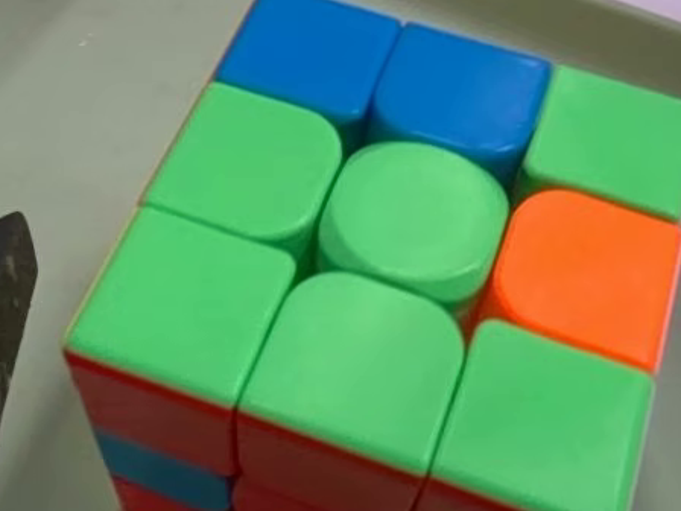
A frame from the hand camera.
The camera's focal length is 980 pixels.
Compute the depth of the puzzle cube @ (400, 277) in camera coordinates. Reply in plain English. About 9.9 centimetres.
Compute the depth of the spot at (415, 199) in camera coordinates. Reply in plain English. About 10.4 centimetres.
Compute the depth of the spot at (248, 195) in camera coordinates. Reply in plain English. About 10.3 centimetres.
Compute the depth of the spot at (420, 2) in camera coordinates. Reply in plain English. About 20.0 centimetres.
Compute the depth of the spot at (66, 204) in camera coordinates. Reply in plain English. About 17.1 centimetres.
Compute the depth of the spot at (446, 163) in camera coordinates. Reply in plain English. About 10.7 centimetres.
